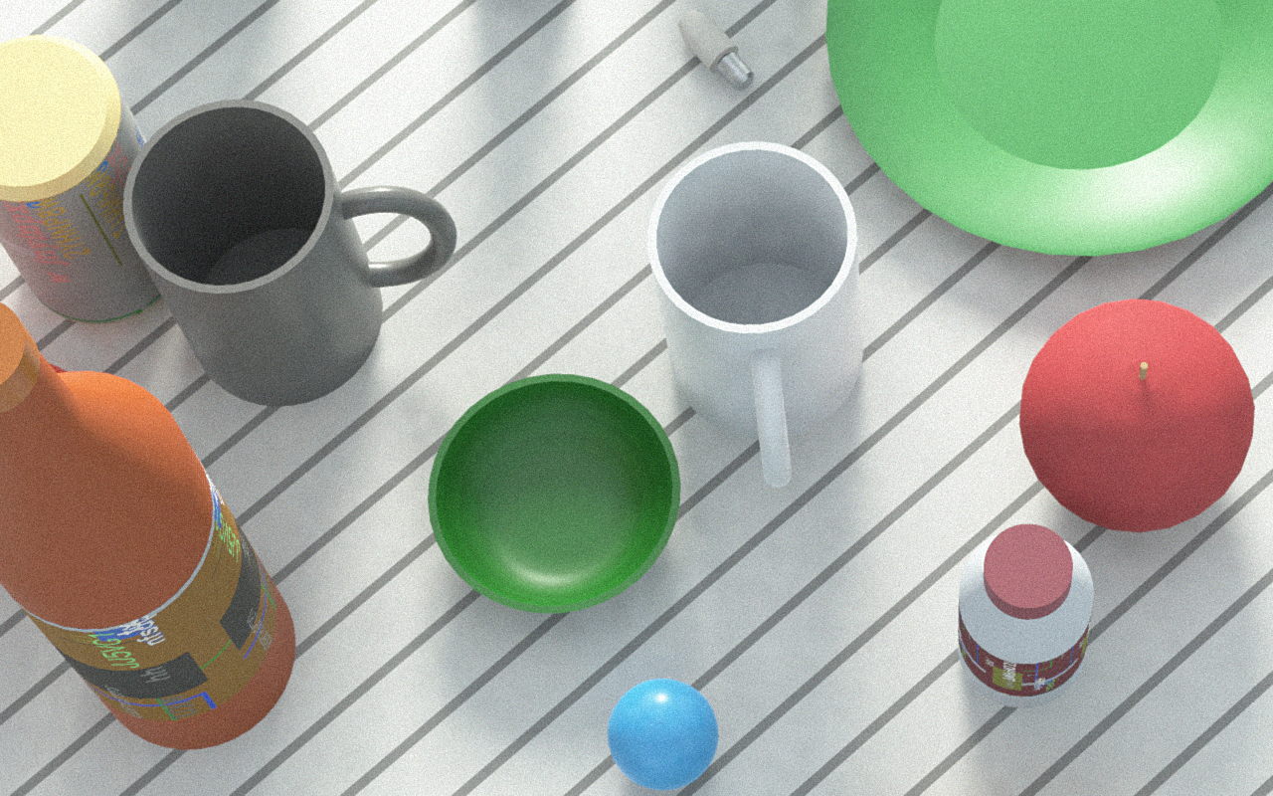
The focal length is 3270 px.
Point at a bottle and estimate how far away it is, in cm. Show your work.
Position in the image: (1024, 616)
Edges: (959, 608), (1089, 623)
Size in the image = √((1089 - 959)² + (623 - 608)²) = 131 px
Real size ≈ 4.5 cm
Depth = focal length × real size / size in the image = 3270 × 4.5 / 131 = 112.3 cm
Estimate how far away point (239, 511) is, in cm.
123.5
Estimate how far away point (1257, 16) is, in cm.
126.3
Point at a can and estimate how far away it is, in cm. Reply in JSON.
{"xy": [69, 181], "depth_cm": 115.7}
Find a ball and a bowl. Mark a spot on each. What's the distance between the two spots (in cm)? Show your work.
Ball: at (662, 734), depth ≈ 114.8 cm
Bowl: at (554, 494), depth ≈ 122.2 cm
Difference in the image plane ≈ 9.2 cm
Depth difference = 122.2 - 114.8 = 7.4 cm
Total distance = √(difference in the image plane² + depth difference²) = √(9.2² + 7.4²) = 11.8 cm
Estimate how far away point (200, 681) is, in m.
1.136
